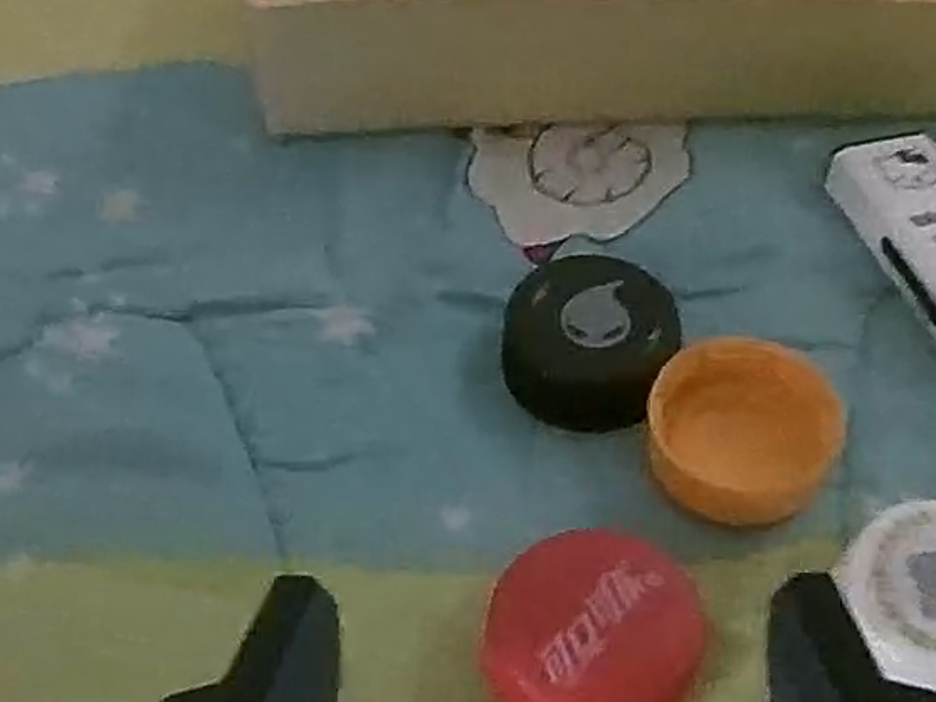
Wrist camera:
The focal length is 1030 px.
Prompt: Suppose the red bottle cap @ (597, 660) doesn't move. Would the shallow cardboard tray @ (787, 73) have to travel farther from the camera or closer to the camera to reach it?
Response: Closer.

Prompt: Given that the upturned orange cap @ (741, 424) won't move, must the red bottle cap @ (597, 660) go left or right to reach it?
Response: Right.

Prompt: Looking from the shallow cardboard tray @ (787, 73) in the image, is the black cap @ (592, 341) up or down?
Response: Down.

